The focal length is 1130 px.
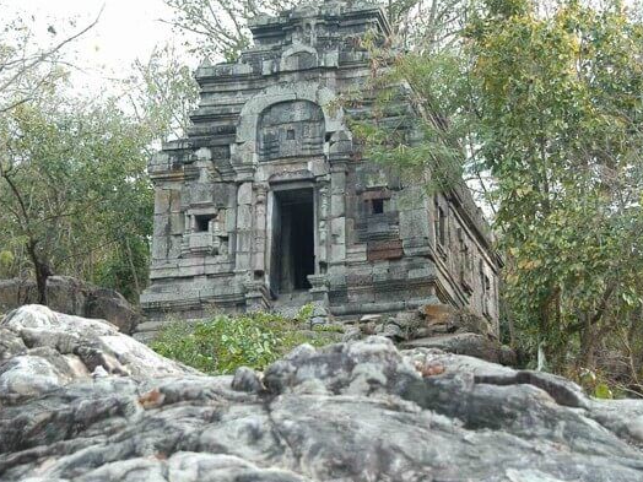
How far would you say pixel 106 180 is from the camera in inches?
948

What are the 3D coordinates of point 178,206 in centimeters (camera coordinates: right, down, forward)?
(-247, -59, 1973)

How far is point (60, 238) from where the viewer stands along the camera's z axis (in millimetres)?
25739

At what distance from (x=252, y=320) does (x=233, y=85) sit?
6371 millimetres

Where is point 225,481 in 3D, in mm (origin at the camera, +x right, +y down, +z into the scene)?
(-469, 1173, 5574)

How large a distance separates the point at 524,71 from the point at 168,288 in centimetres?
702

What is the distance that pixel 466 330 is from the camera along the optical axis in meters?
16.0

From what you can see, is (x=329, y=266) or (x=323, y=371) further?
(x=329, y=266)

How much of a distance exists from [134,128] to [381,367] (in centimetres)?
2233

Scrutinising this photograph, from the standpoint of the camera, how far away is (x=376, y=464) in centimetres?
568

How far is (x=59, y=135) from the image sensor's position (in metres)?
24.2

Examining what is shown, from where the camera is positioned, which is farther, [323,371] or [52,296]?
[52,296]

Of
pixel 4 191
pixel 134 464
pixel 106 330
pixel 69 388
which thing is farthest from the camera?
pixel 4 191

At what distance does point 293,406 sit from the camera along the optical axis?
628 centimetres

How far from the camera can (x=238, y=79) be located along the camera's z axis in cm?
2072

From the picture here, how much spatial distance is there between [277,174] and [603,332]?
22.2 ft

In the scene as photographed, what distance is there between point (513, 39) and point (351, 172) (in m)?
4.17

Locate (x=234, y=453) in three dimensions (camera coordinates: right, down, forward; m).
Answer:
(-0.45, 1.10, 5.89)

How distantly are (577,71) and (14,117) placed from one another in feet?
40.8

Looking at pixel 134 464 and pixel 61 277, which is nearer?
pixel 134 464

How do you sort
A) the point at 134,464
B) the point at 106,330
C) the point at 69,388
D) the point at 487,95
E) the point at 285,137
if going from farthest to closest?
the point at 285,137 → the point at 487,95 → the point at 106,330 → the point at 69,388 → the point at 134,464

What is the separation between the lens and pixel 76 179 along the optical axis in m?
24.1

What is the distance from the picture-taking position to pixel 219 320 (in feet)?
48.7
